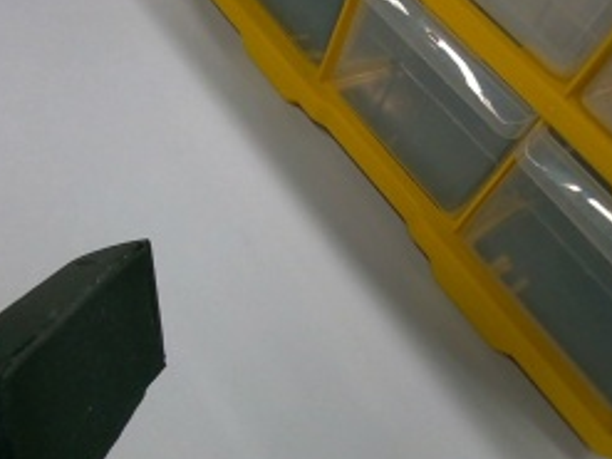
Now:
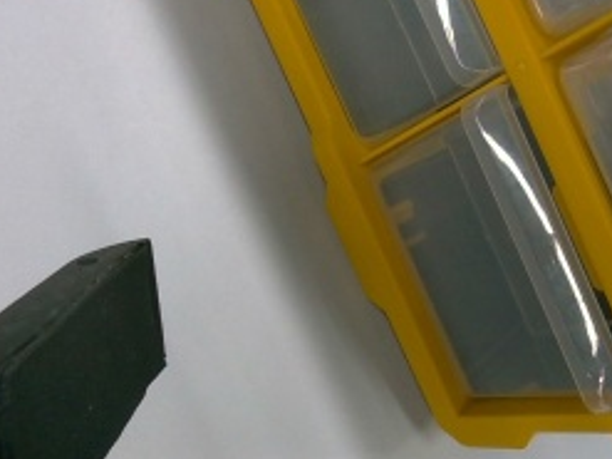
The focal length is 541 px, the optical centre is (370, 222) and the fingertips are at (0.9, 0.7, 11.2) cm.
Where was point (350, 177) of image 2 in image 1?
[447, 245]
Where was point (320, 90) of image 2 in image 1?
[404, 187]
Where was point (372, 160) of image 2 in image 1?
[461, 226]
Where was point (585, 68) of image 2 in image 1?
[603, 91]
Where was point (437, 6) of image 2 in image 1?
[470, 87]
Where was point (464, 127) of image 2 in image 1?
[525, 171]
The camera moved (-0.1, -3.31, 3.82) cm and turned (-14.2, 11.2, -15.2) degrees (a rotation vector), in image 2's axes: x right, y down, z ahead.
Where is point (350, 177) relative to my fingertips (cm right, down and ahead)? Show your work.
In image 1: (447, 245)
Lens distortion: small
Without the rotation = (447, 245) rotated by (14.2, -11.2, 15.2) degrees = (351, 117)
Shift in y = 117 - 177 = -60 px
Pixels from centre = 117 - 222 = -105 px
Depth = (focal length * move down - pixels from centre * move ahead) / shift = (541 * (-3.31) - (-105) * 3.82) / (-60) = (-1790.71 - (-401.1)) / (-60) = -1389.61 / (-60) = 23.2 cm
Right of the camera = (x - centre x) * depth / focal length = (350 - 370) * 23.2 / 541 = -0.9 cm
Down from the camera = (y - centre y) * depth / focal length = (177 - 222) * 23.2 / 541 = -1.9 cm
Offset = (right, down, depth) - fingertips = (-0.9, -1.9, 23.2) - (0.9, 0.7, 11.2) = (-1.8, -2.6, 12.0) cm
Between the fingers? no
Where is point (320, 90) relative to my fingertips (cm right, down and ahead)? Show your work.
In image 1: (404, 187)
Lens distortion: small
Without the rotation = (404, 187) rotated by (14.2, -11.2, 15.2) degrees = (325, 44)
Shift in y = 44 - 90 = -46 px
Pixels from centre = 44 - 222 = -178 px
Depth = (focal length * move down - pixels from centre * move ahead) / shift = (541 * (-3.31) - (-178) * 3.82) / (-46) = (-1790.71 - (-679.96)) / (-46) = -1110.75 / (-46) = 24.1 cm
Right of the camera = (x - centre x) * depth / focal length = (320 - 370) * 24.1 / 541 = -2.2 cm
Down from the camera = (y - centre y) * depth / focal length = (90 - 222) * 24.1 / 541 = -5.9 cm
Offset = (right, down, depth) - fingertips = (-2.2, -5.9, 24.1) - (0.9, 0.7, 11.2) = (-3.1, -6.6, 12.9) cm
Between the fingers? no
